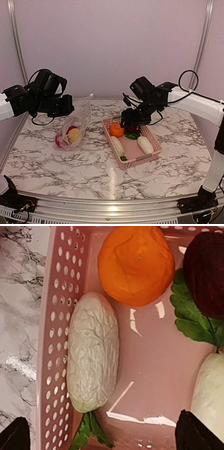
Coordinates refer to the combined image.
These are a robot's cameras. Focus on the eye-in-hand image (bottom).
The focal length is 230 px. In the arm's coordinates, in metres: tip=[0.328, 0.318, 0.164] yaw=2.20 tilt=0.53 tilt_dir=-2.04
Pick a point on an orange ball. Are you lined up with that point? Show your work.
Orange ball: at (136, 262)
Spot straight below the gripper: (135, 362)
Error right in the image ≈ 0.007 m
Error up in the image ≈ 0.098 m
Image right, in the arm's axes = (cos(yaw), sin(yaw)) = (cos(2.20), sin(2.20)) = (-0.589, 0.808)
Image up, in the arm's axes = (-sin(yaw), cos(yaw)) = (-0.808, -0.589)
Move = error right * image right + error up * image up = 0.007 * (-0.589, 0.808) + 0.098 * (-0.808, -0.589) = (-0.083, -0.052) m
Goal = tip + move = (0.328, 0.318) + (-0.083, -0.052) = (0.245, 0.266) m
Distance to move = sqrt((-0.083)^2 + (-0.052)^2) = 0.098 m
Lined up (within 0.02 m)? 0.098 >= 0.02, so no
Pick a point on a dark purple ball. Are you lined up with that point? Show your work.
Dark purple ball: at (222, 272)
Spot straight below the gripper: (135, 362)
Error right in the image ≈ 0.080 m
Error up in the image ≈ 0.086 m
Image right, in the arm's axes = (cos(yaw), sin(yaw)) = (cos(2.20), sin(2.20)) = (-0.589, 0.808)
Image up, in the arm's axes = (-sin(yaw), cos(yaw)) = (-0.808, -0.589)
Move = error right * image right + error up * image up = 0.080 * (-0.589, 0.808) + 0.086 * (-0.808, -0.589) = (-0.117, 0.014) m
Goal = tip + move = (0.328, 0.318) + (-0.117, 0.014) = (0.211, 0.332) m
Distance to move = sqrt((-0.117)^2 + 0.014^2) = 0.118 m
Lined up (within 0.02 m)? 0.118 >= 0.02, so no
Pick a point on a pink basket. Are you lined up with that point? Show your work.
Pink basket: at (51, 323)
Spot straight below the gripper: (135, 362)
Error right in the image ≈ -0.067 m
Error up in the image ≈ 0.046 m
Image right, in the arm's axes = (cos(yaw), sin(yaw)) = (cos(2.20), sin(2.20)) = (-0.589, 0.808)
Image up, in the arm's axes = (-sin(yaw), cos(yaw)) = (-0.808, -0.589)
Move = error right * image right + error up * image up = -0.067 * (-0.589, 0.808) + 0.046 * (-0.808, -0.589) = (0.002, -0.081) m
Goal = tip + move = (0.328, 0.318) + (0.002, -0.081) = (0.330, 0.237) m
Distance to move = sqrt(0.002^2 + (-0.081)^2) = 0.081 m
Lined up (within 0.02 m)? 0.081 >= 0.02, so no
